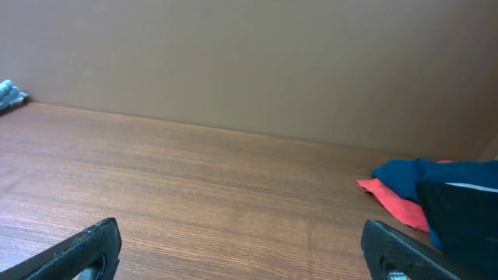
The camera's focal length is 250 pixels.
In a list sorted by decreasing x-coordinate, would an object exactly at the image centre come after or before the red garment at pixel x=397, y=204?
Answer: after
Which way, right or left, should you tell someone standing in front of the camera and facing it to turn so the black garment at pixel x=463, y=210 is straight ahead?
Answer: left
Scanning the photo from its left edge to its right, does the centre come before or after the red garment at pixel x=397, y=204?
Answer: before
